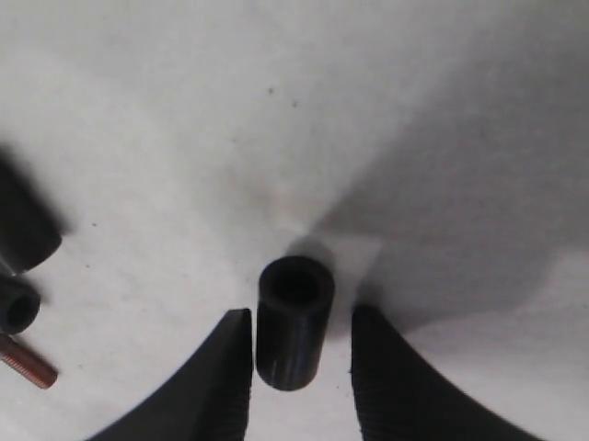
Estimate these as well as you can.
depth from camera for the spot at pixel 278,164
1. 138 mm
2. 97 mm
2
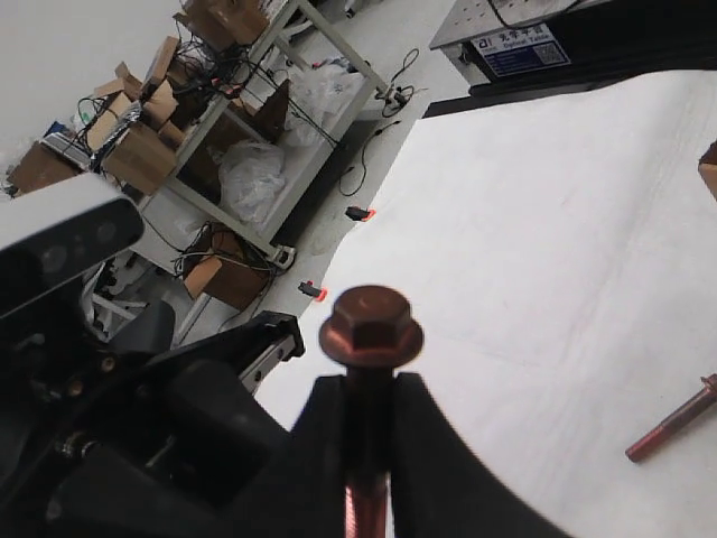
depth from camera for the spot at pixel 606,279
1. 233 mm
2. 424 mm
2
